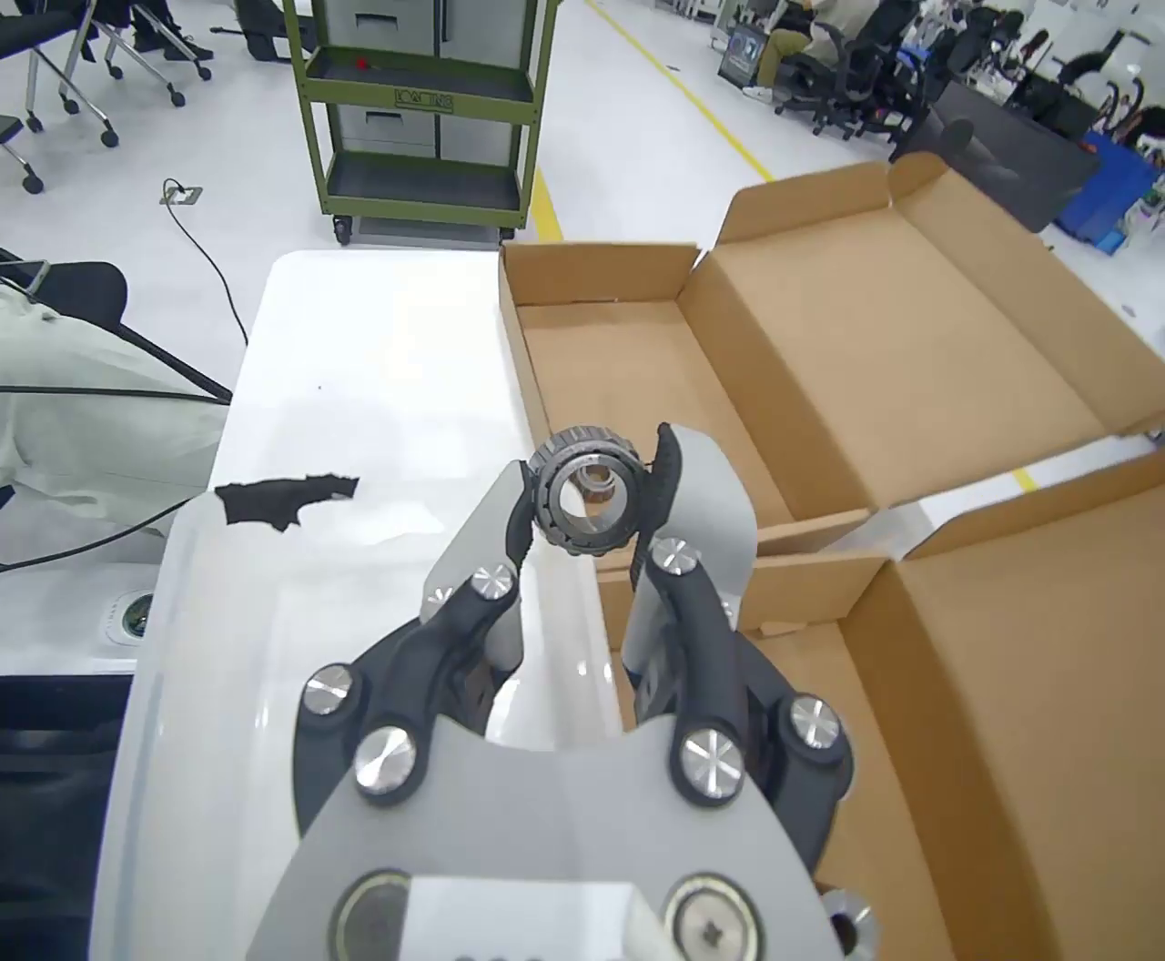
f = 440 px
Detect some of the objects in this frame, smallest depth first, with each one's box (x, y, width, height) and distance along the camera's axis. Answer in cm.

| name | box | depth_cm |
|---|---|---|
| black tape piece | [215, 474, 145, 58] | 21.5 |
| open brown cardboard box | [501, 154, 664, 402] | 36.6 |
| green utility cart | [284, 0, 277, 245] | 113.3 |
| gray metal cabinet | [437, 0, 92, 68] | 123.3 |
| gray metal cabinet | [335, 105, 101, 52] | 138.7 |
| gray metal cabinet | [439, 116, 75, 51] | 145.4 |
| black office chair | [922, 7, 77, 96] | 254.0 |
| black office chair | [775, 0, 144, 140] | 294.9 |

